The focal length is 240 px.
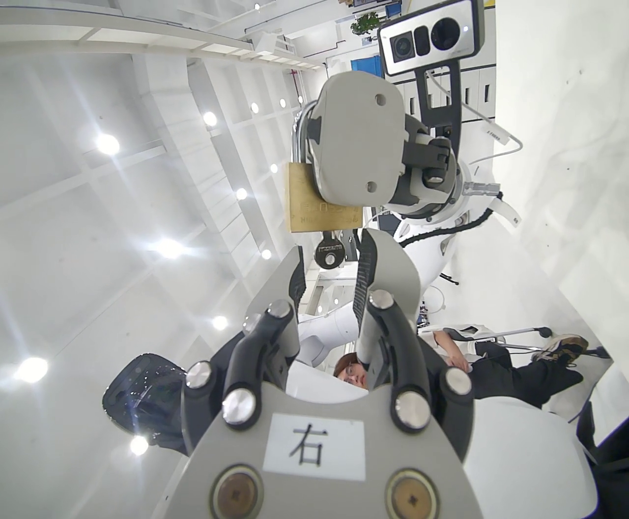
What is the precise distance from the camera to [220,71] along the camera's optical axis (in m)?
3.841

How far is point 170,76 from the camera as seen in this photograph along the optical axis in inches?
122.22

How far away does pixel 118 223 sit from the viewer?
2.839m

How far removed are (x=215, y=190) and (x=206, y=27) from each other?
9.077 ft

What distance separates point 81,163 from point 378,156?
3816 millimetres

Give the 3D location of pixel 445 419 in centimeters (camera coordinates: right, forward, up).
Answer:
(3.5, 6.2, -4.6)

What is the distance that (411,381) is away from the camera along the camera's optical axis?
0.064m

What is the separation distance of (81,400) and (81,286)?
50.49 inches

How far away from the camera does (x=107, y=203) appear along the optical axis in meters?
2.731

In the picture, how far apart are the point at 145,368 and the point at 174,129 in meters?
3.649

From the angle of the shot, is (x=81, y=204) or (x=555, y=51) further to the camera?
(x=81, y=204)

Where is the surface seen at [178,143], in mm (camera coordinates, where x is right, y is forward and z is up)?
(-1969, 3238, 1513)

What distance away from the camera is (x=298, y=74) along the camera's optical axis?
5.676 metres

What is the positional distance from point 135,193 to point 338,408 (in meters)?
3.880

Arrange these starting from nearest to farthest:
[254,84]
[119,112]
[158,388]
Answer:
[158,388] < [119,112] < [254,84]

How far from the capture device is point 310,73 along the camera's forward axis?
5618 millimetres

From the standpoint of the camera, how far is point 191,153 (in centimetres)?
342.4

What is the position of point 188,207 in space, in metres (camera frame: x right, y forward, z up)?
(-2.006, 3.619, 0.669)

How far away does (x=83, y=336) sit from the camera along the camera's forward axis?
2.474 metres

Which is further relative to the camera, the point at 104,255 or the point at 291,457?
the point at 104,255

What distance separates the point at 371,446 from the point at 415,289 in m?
0.058

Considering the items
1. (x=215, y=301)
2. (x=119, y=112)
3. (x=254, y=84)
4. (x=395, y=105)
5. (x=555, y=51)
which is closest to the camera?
(x=395, y=105)

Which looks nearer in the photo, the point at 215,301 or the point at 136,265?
the point at 136,265
